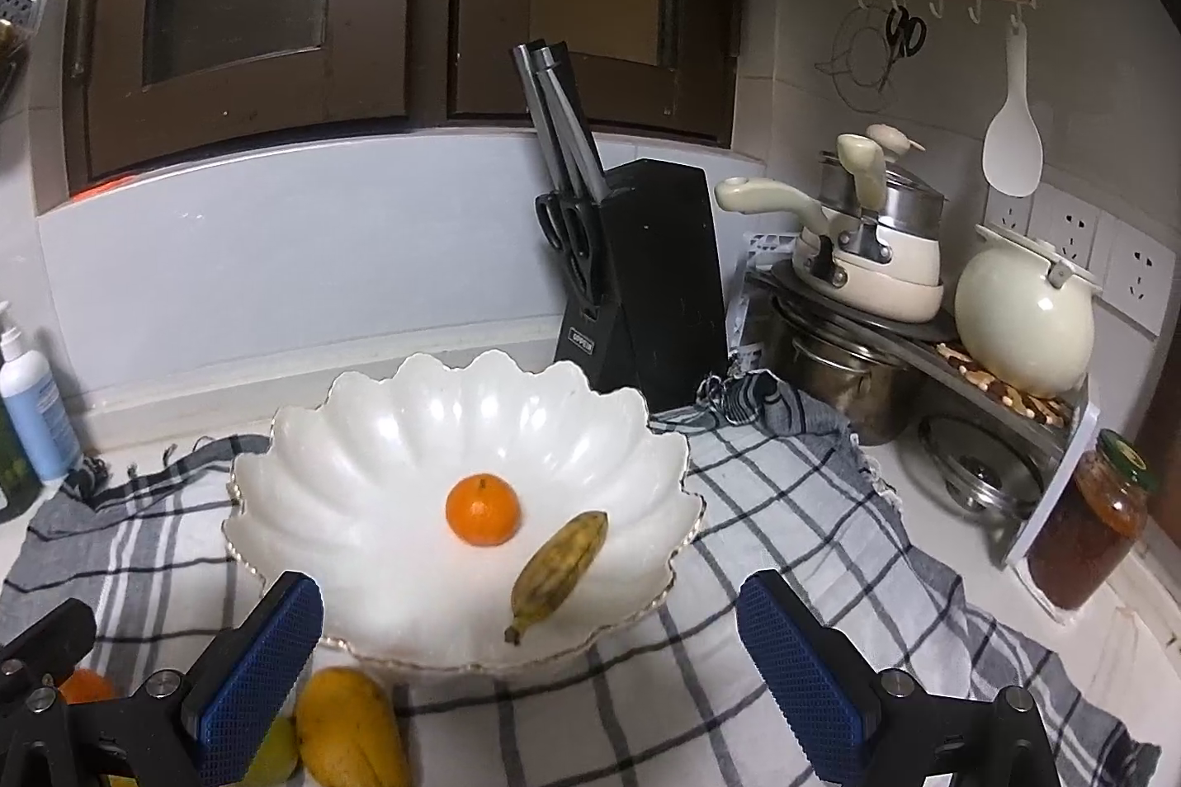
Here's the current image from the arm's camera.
Is a leftward sweep from the image centre the one that risks meeting the mango? Format: JSON
Answer: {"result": "yes"}
If they were matching objects, which would take up more pixels in this wrist-camera shot, the tangerine seen at <482, 509> or the mango? Format: JSON
Answer: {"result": "the mango"}
Which half of the photo, right or left, would you crop off to get rid of the mango? Format: JSON
Answer: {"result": "left"}
Would `dist(the knife block seen at <637, 297>) > dist(the spotted banana)` evaluate to true, with dist measured from the camera? Format: JSON
Answer: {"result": "yes"}
After turning the picture upside down, would the knife block seen at <637, 297> end up nearer the top edge than the spotted banana? Format: JSON
Answer: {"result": "no"}
Drag the white scalloped bowl seen at <373, 454> horizontally toward the nearest side edge of the frame. Which of its sides is at the back, left or right? Format: JSON
Answer: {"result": "right"}
